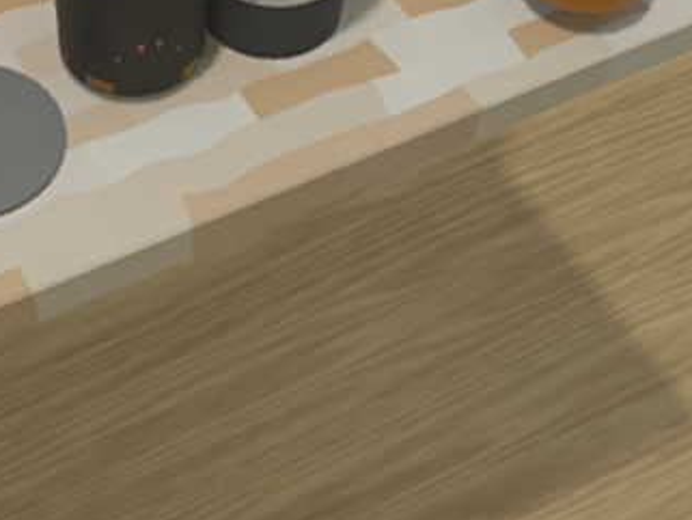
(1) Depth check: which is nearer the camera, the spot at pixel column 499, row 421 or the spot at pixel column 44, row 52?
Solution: The spot at pixel column 44, row 52.
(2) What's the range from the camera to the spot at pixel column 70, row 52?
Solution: 0.71 m.
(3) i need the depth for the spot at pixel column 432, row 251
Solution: 1.55 m.
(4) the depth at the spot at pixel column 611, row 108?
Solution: 1.68 m.
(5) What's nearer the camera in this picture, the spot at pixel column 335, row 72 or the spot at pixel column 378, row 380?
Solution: The spot at pixel column 335, row 72.
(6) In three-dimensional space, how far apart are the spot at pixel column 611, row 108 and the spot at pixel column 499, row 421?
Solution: 0.42 m.
